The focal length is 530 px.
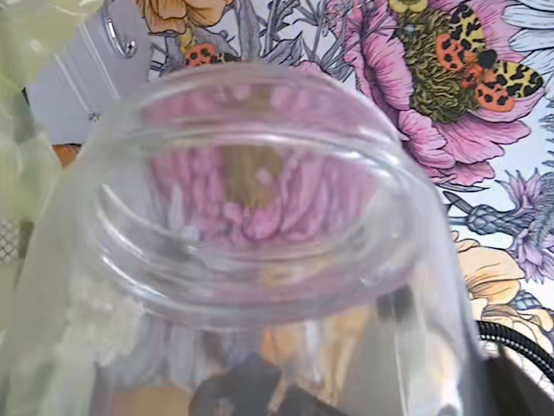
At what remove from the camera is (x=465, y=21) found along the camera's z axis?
76.9cm

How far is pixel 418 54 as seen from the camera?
77.9 cm

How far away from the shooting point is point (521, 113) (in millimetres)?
776

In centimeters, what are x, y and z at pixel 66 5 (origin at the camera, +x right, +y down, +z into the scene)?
(-8.5, -7.6, 19.8)

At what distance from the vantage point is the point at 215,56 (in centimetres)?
80.0

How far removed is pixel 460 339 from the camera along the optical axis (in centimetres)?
9.1

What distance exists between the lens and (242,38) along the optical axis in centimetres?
79.7

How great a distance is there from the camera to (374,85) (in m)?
0.788

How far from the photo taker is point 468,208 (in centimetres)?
79.4

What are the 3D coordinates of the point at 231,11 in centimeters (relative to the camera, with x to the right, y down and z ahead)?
(-7.3, -29.2, 79.5)

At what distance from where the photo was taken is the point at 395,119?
2.597 ft
